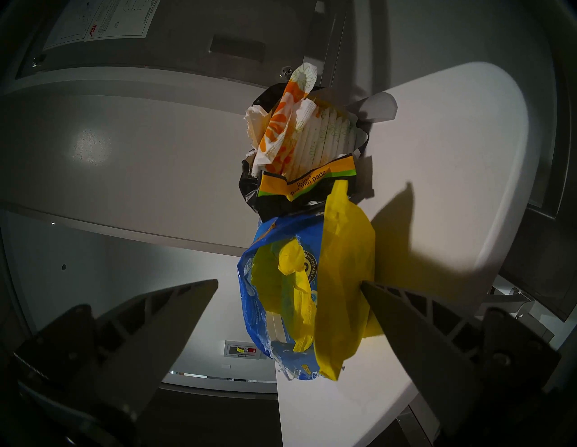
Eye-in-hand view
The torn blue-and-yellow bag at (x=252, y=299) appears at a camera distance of 20.0 centimetres.
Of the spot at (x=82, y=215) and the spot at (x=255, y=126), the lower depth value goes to the spot at (x=255, y=126).
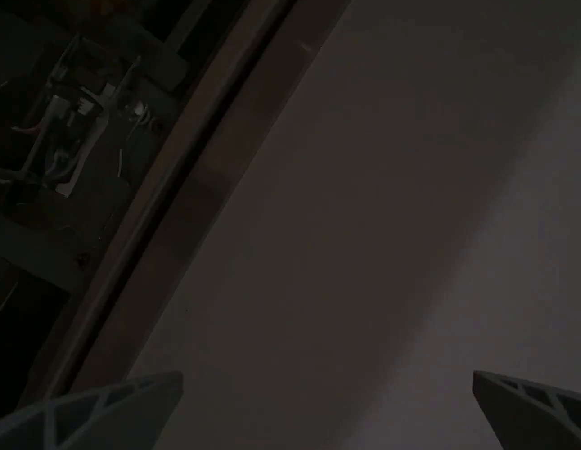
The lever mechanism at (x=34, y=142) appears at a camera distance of 17.8 centimetres.
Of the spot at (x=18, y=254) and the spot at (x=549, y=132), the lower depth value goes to the spot at (x=18, y=254).
